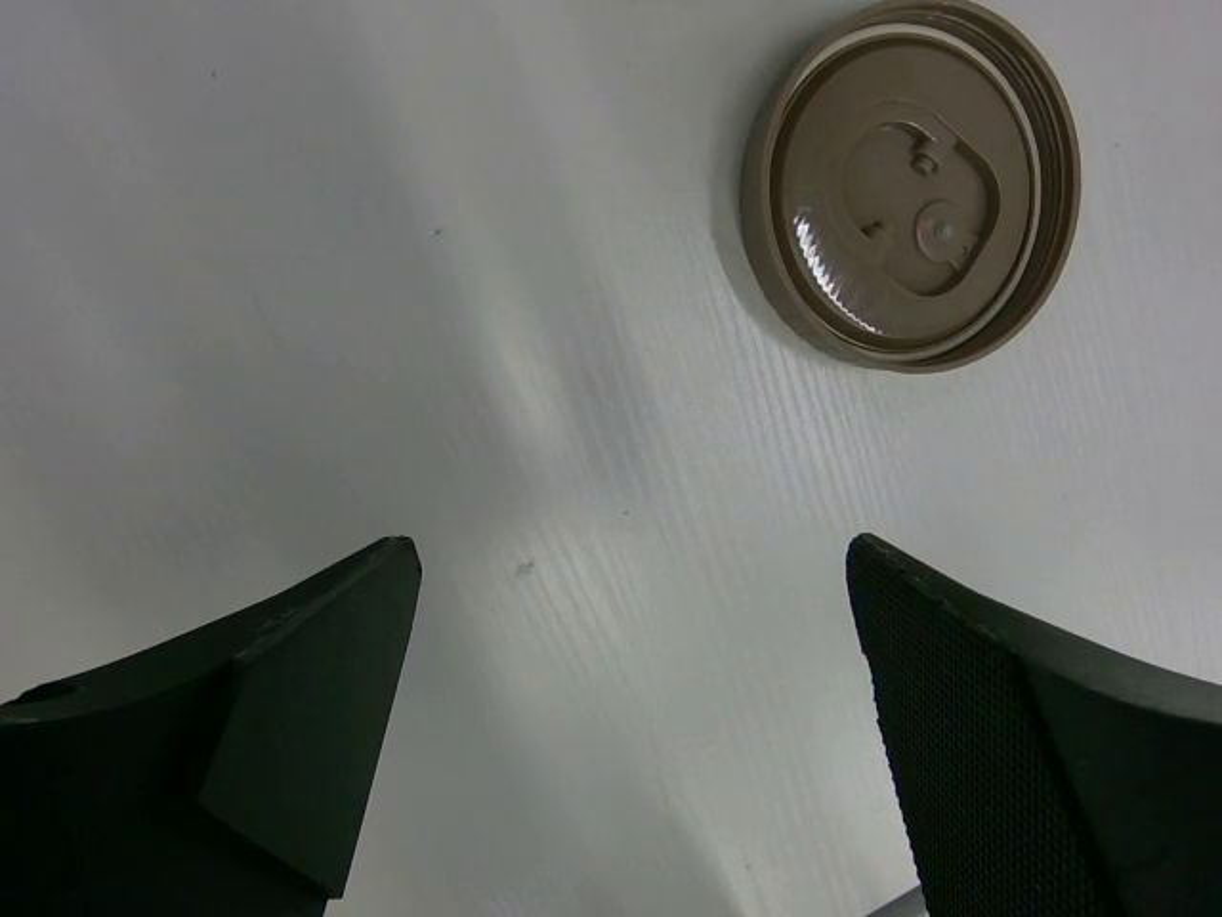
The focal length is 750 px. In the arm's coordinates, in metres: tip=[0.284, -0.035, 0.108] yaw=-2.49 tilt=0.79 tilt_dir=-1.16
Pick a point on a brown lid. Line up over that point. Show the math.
Brown lid: at (909, 170)
Where the gripper would land: (562, 489)
Offset right in the image ≈ 0.117 m
Offset up in the image ≈ 0.103 m
Image right, in the arm's axes = (cos(yaw), sin(yaw)) = (cos(-2.49), sin(-2.49)) = (-0.795, -0.606)
Image up, in the arm's axes = (-sin(yaw), cos(yaw)) = (0.606, -0.795)
Move = offset right · image right + offset up · image up = 0.117 · (-0.795, -0.606) + 0.103 · (0.606, -0.795) = (-0.031, -0.153) m
Target = tip + move = (0.284, -0.035) + (-0.031, -0.153) = (0.253, -0.188) m
Distance to move = √((-0.031)² + (-0.153)²) = 0.156 m
Lined up already (within 0.02 m)? 0.156 ≥ 0.02, so no
